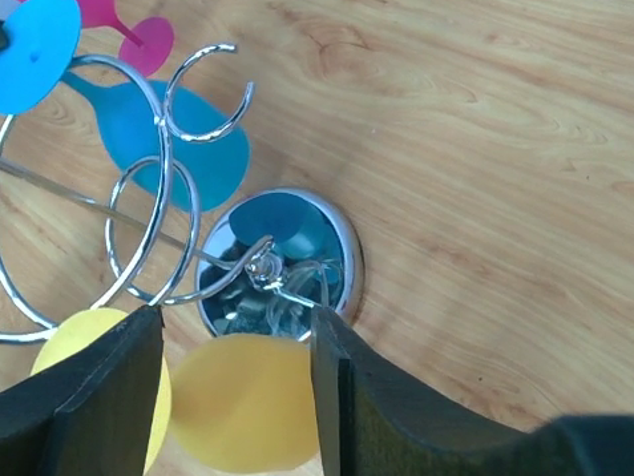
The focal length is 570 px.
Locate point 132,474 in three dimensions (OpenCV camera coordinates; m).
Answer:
(-0.036, 0.046, 0.107)

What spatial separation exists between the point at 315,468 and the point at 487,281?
18.3cm

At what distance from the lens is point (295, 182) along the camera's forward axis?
0.492 m

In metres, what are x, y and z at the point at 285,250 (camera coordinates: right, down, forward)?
(-0.026, 0.010, 0.452)

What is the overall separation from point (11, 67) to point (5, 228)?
383 millimetres

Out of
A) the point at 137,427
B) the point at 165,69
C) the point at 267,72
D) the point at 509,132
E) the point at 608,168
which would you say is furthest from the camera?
the point at 165,69

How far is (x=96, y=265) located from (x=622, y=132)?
0.461m

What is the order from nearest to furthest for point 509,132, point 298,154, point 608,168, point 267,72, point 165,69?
point 608,168 < point 509,132 < point 298,154 < point 267,72 < point 165,69

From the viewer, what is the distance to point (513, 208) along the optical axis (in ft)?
1.370

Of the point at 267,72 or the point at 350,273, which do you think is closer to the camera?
the point at 350,273

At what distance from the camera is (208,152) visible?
1.147ft

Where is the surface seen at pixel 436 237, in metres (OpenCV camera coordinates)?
(0.087, 0.000, 0.433)

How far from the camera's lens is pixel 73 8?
290 millimetres

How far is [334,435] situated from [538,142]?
372 mm

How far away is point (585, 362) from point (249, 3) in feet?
1.432

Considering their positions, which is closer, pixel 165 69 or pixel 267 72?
pixel 267 72

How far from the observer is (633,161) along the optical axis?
0.397m

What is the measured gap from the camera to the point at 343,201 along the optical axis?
47.0 centimetres

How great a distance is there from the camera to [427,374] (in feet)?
1.341

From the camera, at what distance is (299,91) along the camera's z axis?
51.5cm

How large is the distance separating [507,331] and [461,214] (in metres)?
0.089

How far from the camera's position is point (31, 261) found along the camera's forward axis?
59.2cm

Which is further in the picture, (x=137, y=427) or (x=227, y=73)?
(x=227, y=73)
